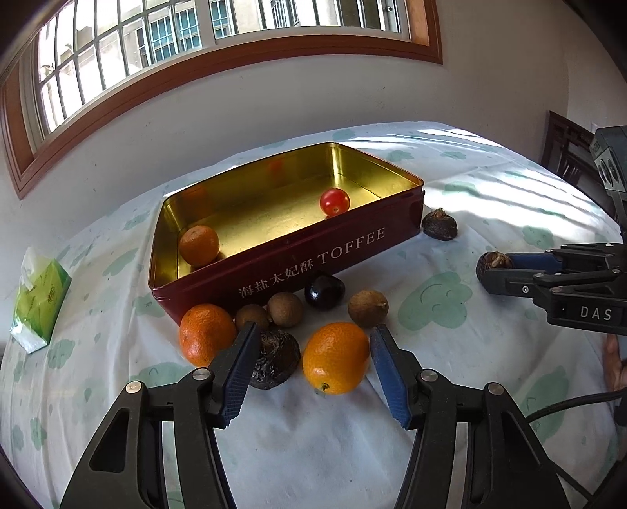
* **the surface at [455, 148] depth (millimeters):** 396
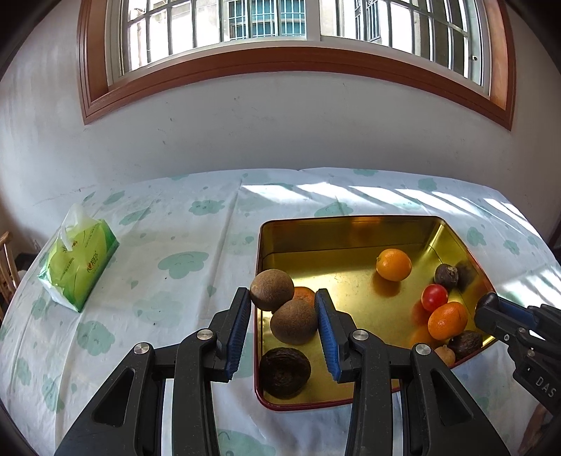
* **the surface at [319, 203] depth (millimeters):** 338
